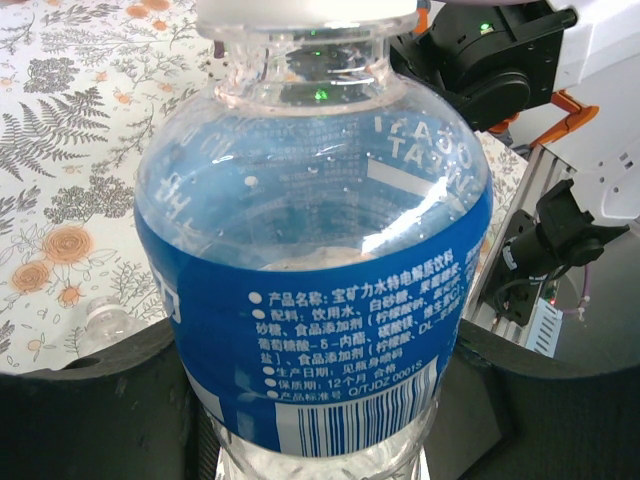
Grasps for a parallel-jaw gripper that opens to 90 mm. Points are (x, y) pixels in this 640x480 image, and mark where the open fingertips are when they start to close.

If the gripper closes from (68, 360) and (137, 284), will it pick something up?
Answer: Yes

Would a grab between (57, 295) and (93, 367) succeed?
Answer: No

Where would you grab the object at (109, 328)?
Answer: [[71, 334], [140, 307]]

